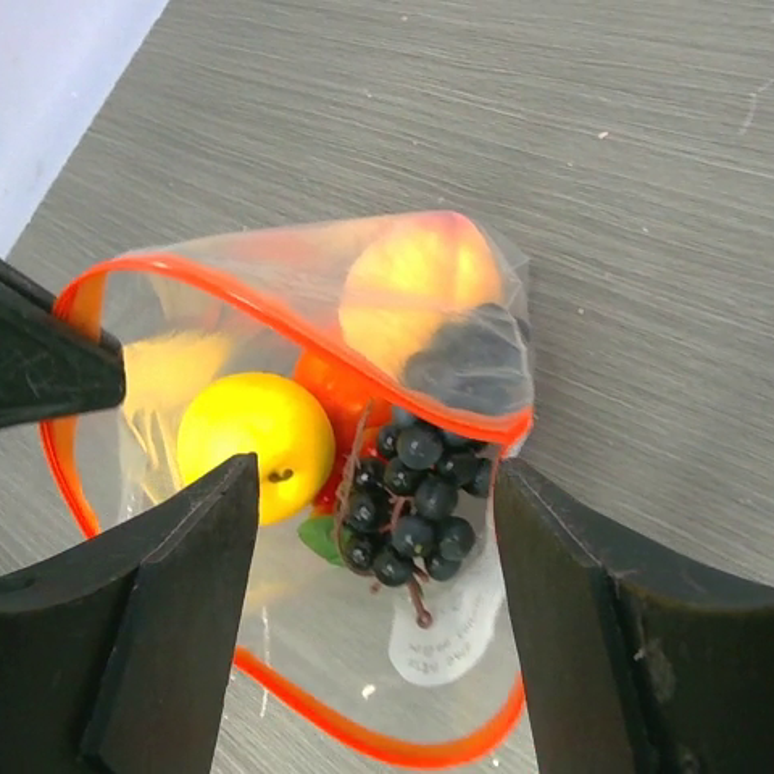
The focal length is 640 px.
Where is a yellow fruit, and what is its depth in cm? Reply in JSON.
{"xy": [265, 415], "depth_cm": 30.3}
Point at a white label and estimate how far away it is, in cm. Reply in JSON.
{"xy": [432, 657], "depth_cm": 35.8}
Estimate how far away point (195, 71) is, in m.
0.58
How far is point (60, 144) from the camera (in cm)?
62.3
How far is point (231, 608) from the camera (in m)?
0.12
